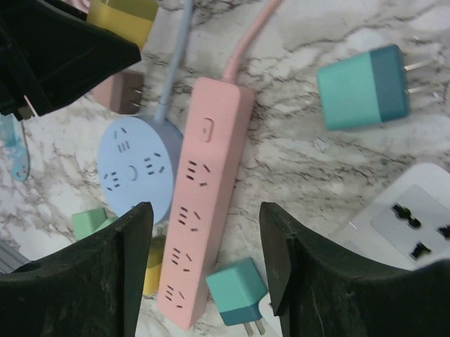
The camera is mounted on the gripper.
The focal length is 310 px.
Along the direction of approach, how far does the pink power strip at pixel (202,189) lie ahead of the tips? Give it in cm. The pink power strip at pixel (202,189) is 6.5 cm ahead.
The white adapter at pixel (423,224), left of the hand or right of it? The answer is right.
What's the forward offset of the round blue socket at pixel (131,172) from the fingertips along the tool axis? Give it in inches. 4.1 in ahead.
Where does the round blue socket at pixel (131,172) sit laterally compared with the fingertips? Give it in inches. It's 3.0 in to the left.
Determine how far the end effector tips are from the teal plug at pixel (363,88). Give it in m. The teal plug at pixel (363,88) is 0.111 m away.
